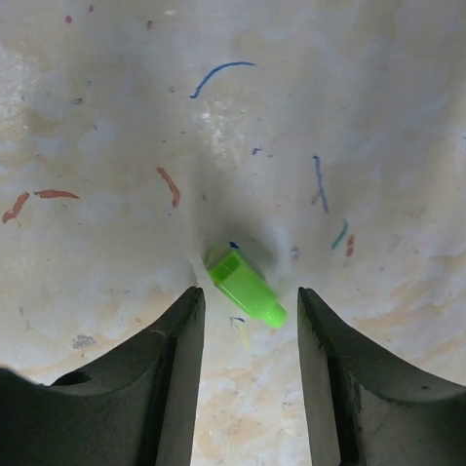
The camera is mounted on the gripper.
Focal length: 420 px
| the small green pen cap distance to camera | 15 centimeters |
